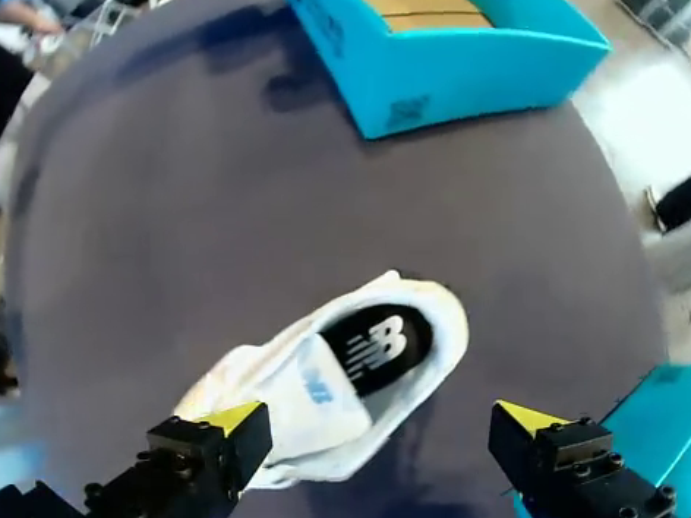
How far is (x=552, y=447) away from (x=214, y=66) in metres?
0.486

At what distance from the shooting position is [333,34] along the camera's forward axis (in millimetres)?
255

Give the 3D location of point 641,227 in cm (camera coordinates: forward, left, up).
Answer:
(29.2, -42.5, 6.4)

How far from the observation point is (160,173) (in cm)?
30.3

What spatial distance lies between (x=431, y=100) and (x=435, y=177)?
0.081 metres

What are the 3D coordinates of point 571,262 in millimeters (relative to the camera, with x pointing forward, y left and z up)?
(280, -252, 3)

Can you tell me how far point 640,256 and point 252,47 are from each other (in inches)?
24.17

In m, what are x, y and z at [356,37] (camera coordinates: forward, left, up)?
(0.210, -0.003, 0.187)

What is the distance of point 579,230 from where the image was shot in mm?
288

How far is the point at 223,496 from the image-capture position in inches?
2.59

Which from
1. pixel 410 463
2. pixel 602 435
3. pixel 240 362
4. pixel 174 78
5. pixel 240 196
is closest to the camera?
pixel 602 435

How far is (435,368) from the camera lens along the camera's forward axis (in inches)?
6.79

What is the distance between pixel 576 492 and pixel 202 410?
0.752 ft

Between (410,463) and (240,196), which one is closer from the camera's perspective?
(410,463)

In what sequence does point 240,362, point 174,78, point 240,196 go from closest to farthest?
point 240,362
point 240,196
point 174,78

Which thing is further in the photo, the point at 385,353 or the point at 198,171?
the point at 198,171

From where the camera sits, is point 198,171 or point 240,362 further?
point 198,171

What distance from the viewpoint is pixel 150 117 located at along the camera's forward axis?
1.061ft

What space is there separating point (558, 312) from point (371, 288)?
22.7cm

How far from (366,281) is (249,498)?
253 millimetres

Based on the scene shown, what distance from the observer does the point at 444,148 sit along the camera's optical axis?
0.305 meters

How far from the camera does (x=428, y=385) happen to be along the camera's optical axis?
174mm

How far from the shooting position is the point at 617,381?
0.249 metres
